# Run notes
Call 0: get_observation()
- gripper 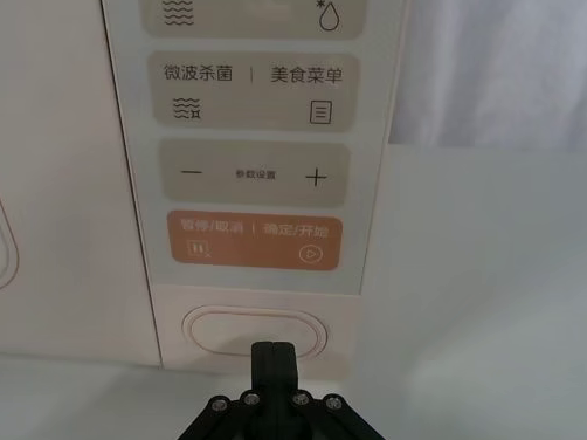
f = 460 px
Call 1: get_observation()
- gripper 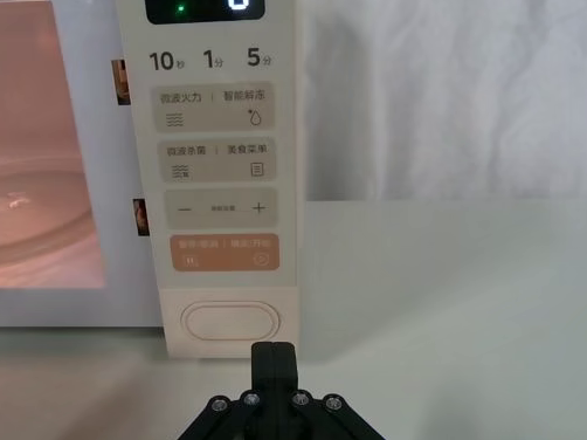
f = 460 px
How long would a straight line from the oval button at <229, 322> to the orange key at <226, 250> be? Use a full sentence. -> The distance of the oval button at <229, 322> from the orange key at <226, 250> is about 0.049 metres.
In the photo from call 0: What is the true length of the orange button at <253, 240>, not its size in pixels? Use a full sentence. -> The longest side of the orange button at <253, 240> is approximately 0.059 metres.
